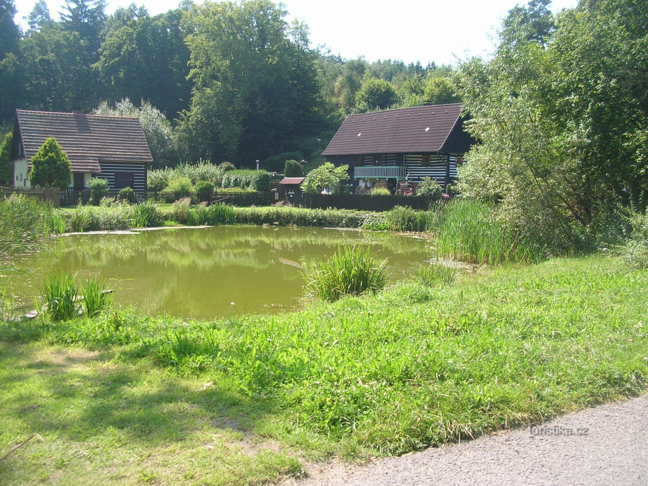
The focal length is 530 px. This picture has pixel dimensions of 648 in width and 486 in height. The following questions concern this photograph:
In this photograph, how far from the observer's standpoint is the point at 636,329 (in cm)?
596

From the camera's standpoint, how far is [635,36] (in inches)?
513

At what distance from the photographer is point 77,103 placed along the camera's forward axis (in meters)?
63.2

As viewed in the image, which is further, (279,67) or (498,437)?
(279,67)

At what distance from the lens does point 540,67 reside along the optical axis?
15526mm

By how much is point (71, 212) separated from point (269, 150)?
38.0 meters

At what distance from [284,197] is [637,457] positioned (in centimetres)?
3112

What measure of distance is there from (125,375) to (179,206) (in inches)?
912

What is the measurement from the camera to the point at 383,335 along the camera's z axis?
19.1 ft

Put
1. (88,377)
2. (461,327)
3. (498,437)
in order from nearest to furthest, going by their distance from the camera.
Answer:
(498,437)
(88,377)
(461,327)

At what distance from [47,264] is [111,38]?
5674 centimetres

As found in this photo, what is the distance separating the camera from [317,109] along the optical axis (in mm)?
64125

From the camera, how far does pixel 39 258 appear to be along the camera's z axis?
14779 mm

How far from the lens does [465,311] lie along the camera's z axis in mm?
6778

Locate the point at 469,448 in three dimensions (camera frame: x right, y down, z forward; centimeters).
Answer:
(105, 149, 384)

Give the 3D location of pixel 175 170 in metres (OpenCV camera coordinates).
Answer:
(-11.26, -5.49, 40.18)

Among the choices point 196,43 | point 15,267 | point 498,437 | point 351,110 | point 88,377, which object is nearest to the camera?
point 498,437

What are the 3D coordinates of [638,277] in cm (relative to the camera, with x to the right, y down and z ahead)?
(492, 55, 832)

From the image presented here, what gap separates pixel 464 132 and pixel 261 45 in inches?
1147

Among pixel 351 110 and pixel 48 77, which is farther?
pixel 351 110

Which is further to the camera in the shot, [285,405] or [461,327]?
[461,327]

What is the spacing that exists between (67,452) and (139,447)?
1.47 ft

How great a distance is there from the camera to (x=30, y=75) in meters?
59.3
